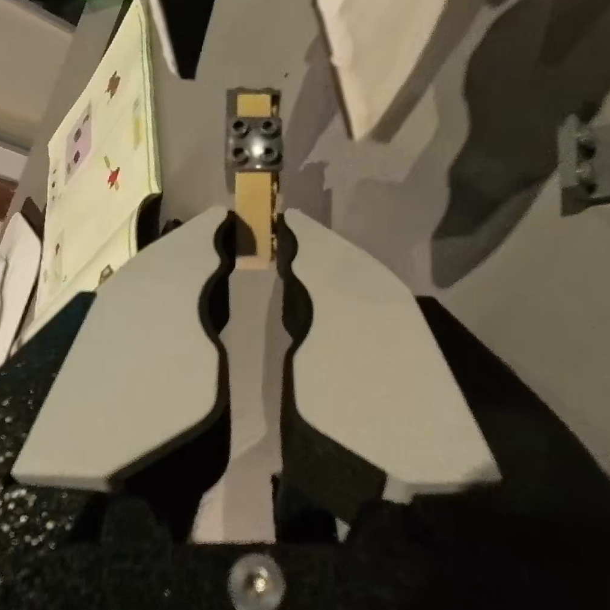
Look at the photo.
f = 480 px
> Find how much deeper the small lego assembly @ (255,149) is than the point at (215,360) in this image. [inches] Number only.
1.8
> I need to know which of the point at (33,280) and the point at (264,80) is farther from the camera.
point at (33,280)
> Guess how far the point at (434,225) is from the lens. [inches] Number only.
5.3
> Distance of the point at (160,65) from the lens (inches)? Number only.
11.4
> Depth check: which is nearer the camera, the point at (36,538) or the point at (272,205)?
point at (36,538)
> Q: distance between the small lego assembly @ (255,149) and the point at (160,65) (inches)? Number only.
8.5
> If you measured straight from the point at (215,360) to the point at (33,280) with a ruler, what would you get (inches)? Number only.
14.3
